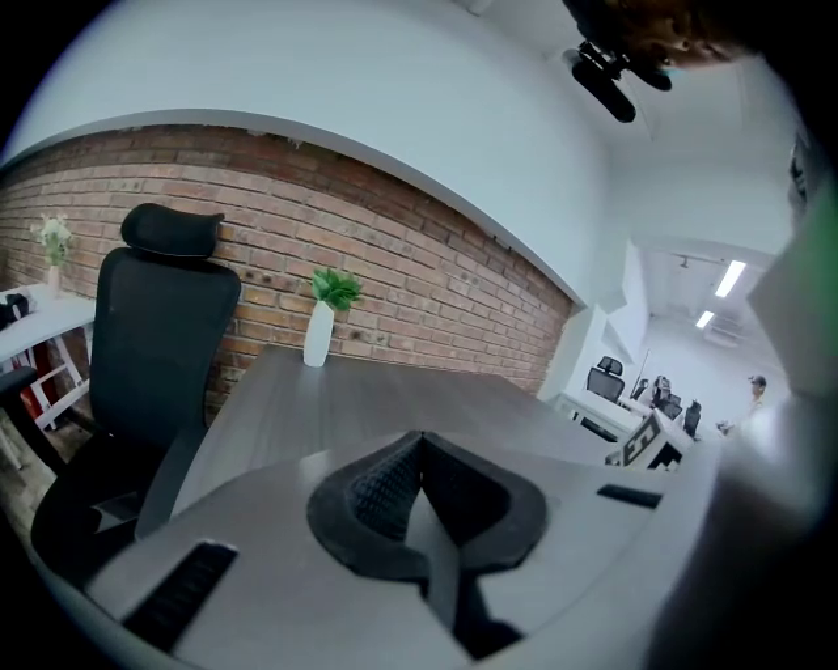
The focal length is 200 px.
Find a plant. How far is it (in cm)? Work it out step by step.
Pixel: (338, 292)
Endpoints: (311, 283), (359, 297)
Size in the image = √((359 − 311)² + (297 − 283)²) = 50 px
Real size ≈ 14.0 cm
Depth = focal length × real size / size in the image = 200 × 14.0 / 50 = 56.0 cm
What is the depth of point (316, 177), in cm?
50.7
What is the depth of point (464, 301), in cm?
89.6
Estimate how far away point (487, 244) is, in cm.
86.6
